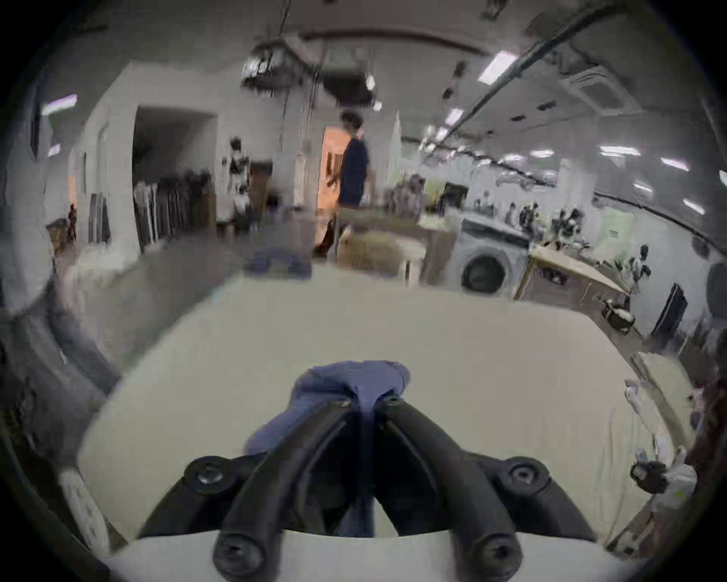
what is distance of pixel (312,189) to the camera
Report lengths in m. Tell me briefly.
=> Depth: 5.83 m.
Please report the distance between the lens and pixel (212,272). Report lengths in m. Tell me briefly.
=> Roughly 1.98 m.
Need to know how much deeper pixel (326,127) is than pixel (548,266). Report lengths in m. Tell me briefly.
=> Around 3.70 m deeper.
What's the distance to pixel (286,166) from the camera position in m? Answer in a sentence.
=> The depth is 4.96 m.
Which of these two is further from the camera: pixel (173,272), pixel (248,418)? Tell me briefly.
=> Pixel (173,272), I'd say.
If you measured straight from pixel (286,166) to pixel (248,418) with a ruler, what would you get in m? Answer in a sentence.
=> That's roughly 6.16 m.
Q: distance between pixel (548,266) and pixel (212,272) in m? Answer in a sentence.
=> I'd say 3.18 m.
What's the length of the vector from pixel (326,127) to pixel (173,272) in m? Tell me briefly.
=> ~5.57 m
